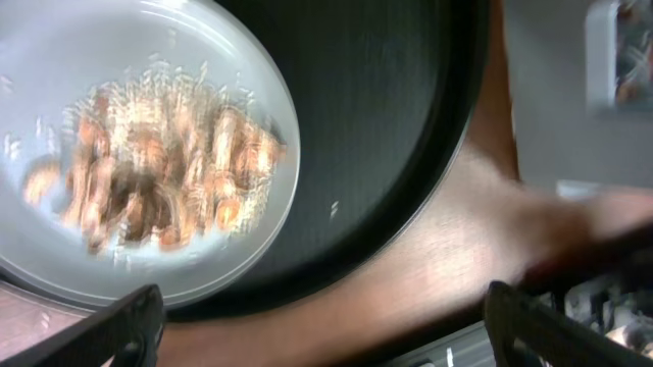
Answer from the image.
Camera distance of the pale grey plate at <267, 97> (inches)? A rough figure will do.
That's 8 in.
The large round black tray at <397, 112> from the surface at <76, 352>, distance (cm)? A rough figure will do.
Just about 22 cm.
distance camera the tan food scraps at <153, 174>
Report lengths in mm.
The tan food scraps at <153, 174> sits about 193 mm away.
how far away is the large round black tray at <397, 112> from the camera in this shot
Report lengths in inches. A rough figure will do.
9 in from the camera.
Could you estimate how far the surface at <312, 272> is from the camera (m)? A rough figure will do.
About 0.25 m from the camera.
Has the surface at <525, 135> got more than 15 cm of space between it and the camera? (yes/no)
yes
